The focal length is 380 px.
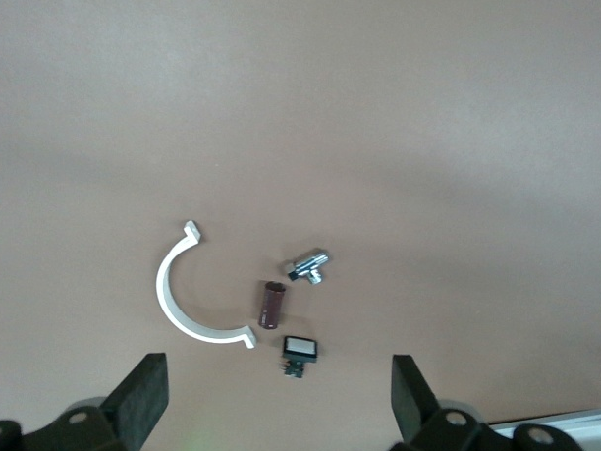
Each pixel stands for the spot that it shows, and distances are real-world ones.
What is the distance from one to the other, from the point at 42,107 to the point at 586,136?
26.93 inches

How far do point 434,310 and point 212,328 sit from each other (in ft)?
1.074

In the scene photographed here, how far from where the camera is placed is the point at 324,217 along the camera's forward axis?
511mm

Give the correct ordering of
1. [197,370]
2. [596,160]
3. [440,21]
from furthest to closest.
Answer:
[197,370]
[596,160]
[440,21]

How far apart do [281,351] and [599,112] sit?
53.3 centimetres

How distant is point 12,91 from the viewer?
0.462 m

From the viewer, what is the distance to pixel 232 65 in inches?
17.94

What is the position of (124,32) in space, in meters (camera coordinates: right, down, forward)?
(-0.205, -0.224, 0.444)

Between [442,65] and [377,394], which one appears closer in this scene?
[442,65]

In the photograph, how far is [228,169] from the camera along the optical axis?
1.612 feet

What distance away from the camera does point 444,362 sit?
581mm

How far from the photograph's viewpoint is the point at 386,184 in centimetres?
49.9

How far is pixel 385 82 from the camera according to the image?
463mm

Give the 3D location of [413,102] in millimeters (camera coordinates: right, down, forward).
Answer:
(140, -151, 470)

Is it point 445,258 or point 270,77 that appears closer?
point 270,77

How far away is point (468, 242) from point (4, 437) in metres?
0.529

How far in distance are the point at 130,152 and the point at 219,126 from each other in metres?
0.120

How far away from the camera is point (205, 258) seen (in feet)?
1.727

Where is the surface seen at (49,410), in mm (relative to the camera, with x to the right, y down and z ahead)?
(-399, 294, 598)

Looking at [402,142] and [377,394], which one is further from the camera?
[377,394]

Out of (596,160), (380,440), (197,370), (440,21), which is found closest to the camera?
(440,21)

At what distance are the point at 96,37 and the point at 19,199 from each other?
0.768 ft

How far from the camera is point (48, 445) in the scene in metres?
0.099
